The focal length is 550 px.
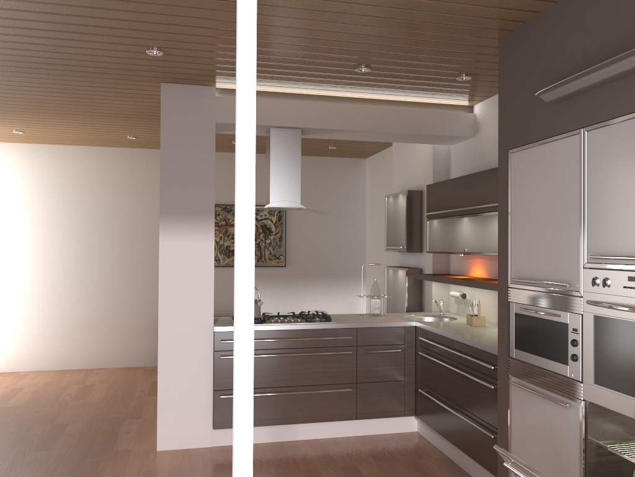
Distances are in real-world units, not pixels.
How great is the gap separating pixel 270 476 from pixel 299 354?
2.94 feet

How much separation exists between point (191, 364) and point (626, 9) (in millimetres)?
3422

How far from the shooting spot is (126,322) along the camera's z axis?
6773mm

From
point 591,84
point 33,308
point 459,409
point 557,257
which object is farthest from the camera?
point 33,308

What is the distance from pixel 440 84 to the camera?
4060 mm

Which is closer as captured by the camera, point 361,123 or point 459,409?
point 459,409

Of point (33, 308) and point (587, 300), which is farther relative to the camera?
point (33, 308)

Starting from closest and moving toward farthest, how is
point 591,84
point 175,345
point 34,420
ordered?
1. point 591,84
2. point 175,345
3. point 34,420

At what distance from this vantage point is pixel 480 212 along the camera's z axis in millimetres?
3926

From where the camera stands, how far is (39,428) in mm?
4489

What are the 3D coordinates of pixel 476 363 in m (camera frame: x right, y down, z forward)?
(1.00, 0.78, 3.47)

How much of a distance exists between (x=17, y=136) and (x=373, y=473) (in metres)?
5.20

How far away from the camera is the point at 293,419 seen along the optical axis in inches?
164

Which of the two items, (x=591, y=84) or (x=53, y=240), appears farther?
(x=53, y=240)

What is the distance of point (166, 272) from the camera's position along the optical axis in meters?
4.05

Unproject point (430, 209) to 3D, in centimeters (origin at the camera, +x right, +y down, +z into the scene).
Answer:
(97, -25, 473)

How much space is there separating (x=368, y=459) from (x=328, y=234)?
3.85 metres

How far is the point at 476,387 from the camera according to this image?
3.47 metres

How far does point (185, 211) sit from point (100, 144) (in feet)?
10.2

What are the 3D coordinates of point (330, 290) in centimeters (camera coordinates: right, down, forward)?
(17, 69, 736)

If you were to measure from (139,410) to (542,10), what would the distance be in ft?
14.7

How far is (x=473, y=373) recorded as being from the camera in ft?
11.5

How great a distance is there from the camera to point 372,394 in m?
4.32
